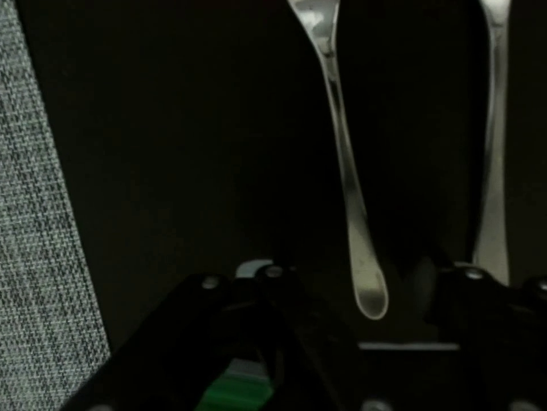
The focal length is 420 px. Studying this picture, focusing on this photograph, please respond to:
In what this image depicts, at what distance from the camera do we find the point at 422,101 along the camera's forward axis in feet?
0.51

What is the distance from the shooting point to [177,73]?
6.26 inches

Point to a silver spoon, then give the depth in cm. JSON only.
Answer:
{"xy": [496, 142], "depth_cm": 15.7}

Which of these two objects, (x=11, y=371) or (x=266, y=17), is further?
(x=11, y=371)

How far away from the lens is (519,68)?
151 mm

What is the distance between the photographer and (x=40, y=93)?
164 millimetres

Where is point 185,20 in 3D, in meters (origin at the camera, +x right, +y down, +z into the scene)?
(-0.032, -0.068, 0.153)

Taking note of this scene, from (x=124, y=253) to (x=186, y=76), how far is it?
8.0 centimetres

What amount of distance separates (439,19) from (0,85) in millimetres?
168

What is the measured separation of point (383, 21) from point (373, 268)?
3.77 inches

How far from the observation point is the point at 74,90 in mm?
163

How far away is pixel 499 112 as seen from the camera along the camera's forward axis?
0.15 meters

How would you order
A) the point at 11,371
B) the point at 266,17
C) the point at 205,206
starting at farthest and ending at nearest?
the point at 11,371, the point at 205,206, the point at 266,17

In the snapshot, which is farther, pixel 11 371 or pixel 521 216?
pixel 11 371

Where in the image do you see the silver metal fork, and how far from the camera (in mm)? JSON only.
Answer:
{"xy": [343, 146], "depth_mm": 162}

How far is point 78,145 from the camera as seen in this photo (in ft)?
0.56

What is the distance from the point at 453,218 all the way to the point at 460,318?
2.67 inches

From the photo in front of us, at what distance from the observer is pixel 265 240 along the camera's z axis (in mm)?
176

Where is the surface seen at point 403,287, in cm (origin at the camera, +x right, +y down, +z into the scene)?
(5.5, 3.5, 17.9)
